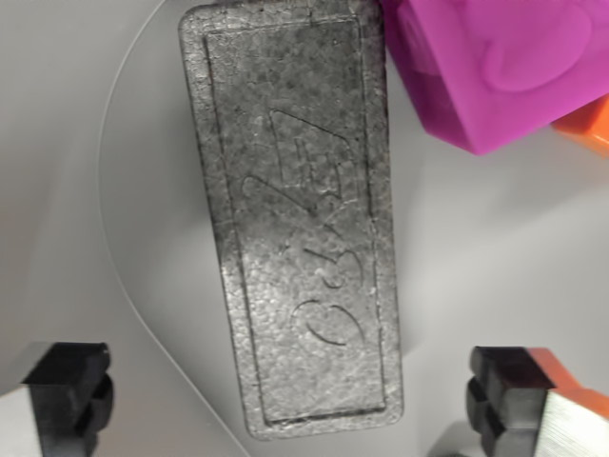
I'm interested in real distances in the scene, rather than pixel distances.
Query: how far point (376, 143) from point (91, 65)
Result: Approx. 8.4 cm.
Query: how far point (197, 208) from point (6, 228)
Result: Approx. 6.0 cm.
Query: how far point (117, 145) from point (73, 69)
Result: Approx. 2.4 cm.
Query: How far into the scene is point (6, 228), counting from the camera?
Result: Approx. 15.3 cm.
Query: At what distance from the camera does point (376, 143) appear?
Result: Approx. 12.9 cm.
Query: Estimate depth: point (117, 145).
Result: Approx. 14.7 cm.
